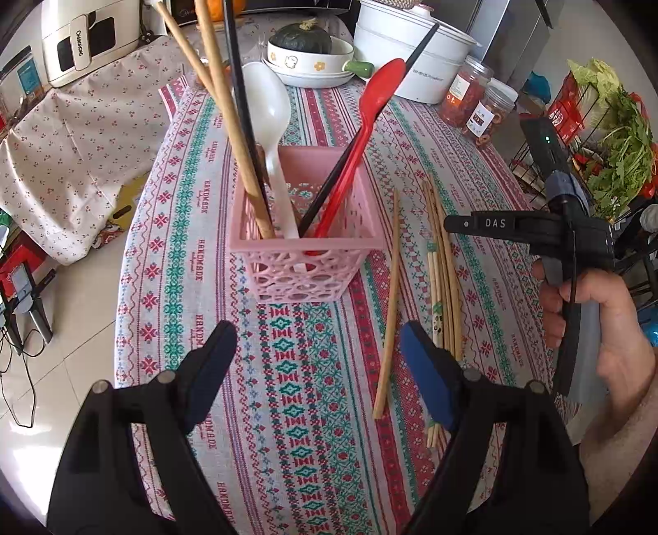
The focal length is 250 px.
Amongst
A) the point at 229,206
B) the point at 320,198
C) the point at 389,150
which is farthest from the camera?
the point at 389,150

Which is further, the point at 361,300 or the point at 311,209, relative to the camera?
the point at 361,300

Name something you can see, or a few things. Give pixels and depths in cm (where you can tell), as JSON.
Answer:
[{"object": "red spoon", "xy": [370, 110], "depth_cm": 12.3}, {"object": "white spoon", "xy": [269, 110], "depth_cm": 12.9}, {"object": "pink perforated basket", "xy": [304, 243], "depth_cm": 11.8}, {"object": "air fryer", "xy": [82, 37]}]

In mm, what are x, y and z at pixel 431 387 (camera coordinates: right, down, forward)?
(42, 47, 77)

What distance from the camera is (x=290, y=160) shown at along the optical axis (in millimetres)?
154

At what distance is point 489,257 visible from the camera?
256 millimetres

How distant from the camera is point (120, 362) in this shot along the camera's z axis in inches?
6.00

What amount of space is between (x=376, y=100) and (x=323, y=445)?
0.765 feet

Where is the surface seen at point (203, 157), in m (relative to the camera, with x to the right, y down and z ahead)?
(-0.133, -0.118, 0.258)

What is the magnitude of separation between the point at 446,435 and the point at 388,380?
0.275 ft

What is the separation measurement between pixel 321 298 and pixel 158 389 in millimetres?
150

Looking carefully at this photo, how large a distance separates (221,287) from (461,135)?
0.47 metres

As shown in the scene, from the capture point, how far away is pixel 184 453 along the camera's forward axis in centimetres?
4.2

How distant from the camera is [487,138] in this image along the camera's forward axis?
0.35 m

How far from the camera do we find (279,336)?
191 millimetres

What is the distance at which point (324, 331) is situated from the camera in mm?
197

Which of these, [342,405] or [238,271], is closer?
[342,405]

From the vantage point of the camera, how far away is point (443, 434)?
161 mm
